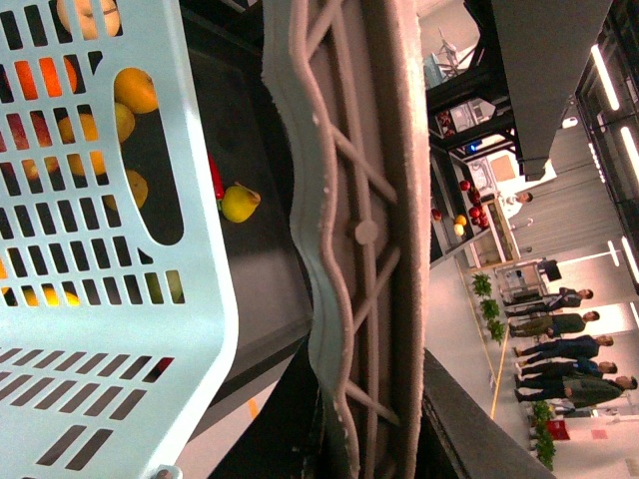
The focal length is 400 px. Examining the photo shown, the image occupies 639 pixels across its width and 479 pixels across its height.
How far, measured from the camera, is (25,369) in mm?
241

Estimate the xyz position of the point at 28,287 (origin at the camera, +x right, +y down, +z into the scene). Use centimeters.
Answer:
(-19.4, 3.0, 26.3)

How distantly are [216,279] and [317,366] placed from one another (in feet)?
0.61

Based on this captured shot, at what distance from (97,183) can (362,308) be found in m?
0.23

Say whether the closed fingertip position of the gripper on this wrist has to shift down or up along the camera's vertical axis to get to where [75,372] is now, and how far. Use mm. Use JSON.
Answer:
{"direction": "down", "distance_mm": 57}

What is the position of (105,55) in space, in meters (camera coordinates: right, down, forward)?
(-0.117, -0.103, 0.216)

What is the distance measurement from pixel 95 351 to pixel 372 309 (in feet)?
0.80

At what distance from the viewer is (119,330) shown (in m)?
0.26

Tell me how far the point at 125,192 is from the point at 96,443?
0.14 metres

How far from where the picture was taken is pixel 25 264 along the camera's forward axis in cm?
25.9

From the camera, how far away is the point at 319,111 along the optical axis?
0.06 m

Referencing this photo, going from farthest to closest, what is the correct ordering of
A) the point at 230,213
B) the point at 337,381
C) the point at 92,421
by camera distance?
the point at 230,213, the point at 92,421, the point at 337,381

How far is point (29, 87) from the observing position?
0.23m

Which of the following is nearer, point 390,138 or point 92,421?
point 390,138

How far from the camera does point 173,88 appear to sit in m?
0.21

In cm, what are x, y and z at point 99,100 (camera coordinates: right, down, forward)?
(-12.6, -8.2, 22.6)

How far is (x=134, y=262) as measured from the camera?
25.2 centimetres

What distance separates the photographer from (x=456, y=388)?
7.2 centimetres

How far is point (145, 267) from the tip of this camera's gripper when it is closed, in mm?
191

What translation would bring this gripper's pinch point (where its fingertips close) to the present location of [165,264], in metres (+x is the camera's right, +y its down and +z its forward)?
(-0.105, -0.008, 0.146)

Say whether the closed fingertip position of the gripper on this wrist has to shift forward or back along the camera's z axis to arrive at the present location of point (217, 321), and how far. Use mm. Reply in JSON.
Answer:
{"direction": "forward", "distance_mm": 147}

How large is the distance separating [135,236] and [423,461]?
0.749 ft

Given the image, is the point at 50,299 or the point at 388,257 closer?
the point at 388,257

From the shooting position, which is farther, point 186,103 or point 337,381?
point 186,103

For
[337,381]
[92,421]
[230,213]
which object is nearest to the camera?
[337,381]

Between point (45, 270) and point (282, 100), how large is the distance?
0.866ft

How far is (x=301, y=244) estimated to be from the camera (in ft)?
0.22
